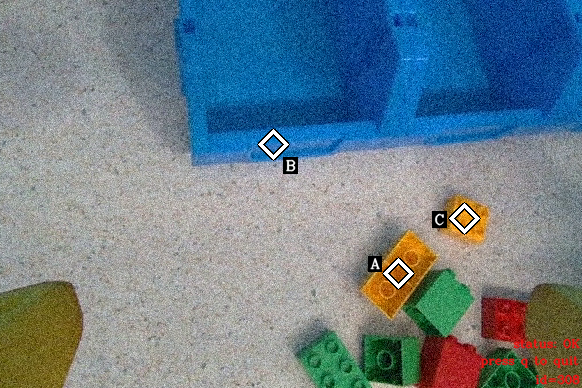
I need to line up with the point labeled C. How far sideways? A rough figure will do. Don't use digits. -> Five inches right.
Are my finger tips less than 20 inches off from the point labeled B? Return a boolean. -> True
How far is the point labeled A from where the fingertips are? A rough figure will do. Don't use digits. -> Eleven inches.
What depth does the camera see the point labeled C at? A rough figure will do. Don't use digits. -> Fifteen inches.
